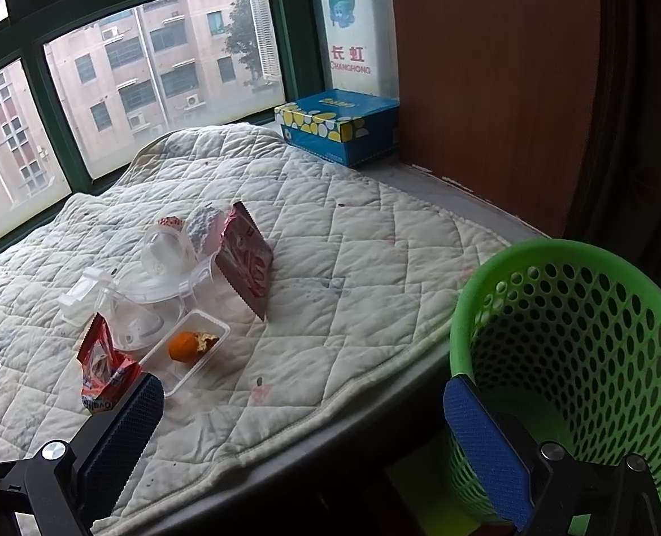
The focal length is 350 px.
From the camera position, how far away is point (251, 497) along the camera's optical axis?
0.216 meters

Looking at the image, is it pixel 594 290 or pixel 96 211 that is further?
pixel 96 211

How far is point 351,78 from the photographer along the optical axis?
3.444 feet

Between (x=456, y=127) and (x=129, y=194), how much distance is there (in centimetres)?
61.3

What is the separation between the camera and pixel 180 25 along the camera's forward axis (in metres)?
0.618

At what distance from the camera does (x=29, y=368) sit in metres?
0.300

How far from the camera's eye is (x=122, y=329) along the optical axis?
0.313 metres

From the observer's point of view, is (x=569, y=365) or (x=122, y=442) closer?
(x=122, y=442)

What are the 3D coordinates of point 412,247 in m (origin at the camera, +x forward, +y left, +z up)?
(0.393, -0.094, 0.023)

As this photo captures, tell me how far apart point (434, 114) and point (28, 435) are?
65.9 centimetres

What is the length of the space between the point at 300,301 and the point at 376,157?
340 millimetres

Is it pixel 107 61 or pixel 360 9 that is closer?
pixel 107 61

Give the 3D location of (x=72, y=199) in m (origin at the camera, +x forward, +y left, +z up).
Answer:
(0.600, 0.562, 0.158)

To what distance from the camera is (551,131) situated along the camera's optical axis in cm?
31.6

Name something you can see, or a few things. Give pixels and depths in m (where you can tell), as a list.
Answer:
- green mesh basket (583, 366)
- pink wrapper (247, 262): 0.358 m
- orange peel (186, 346): 0.276 m
- yellow-green sheet (431, 501): 0.333 m
- orange-red snack wrapper (103, 366): 0.265 m
- brown wooden panel (487, 56): 0.331 m

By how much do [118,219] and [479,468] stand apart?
2.126 feet

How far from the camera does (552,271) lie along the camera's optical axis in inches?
12.00

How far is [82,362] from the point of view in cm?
28.2
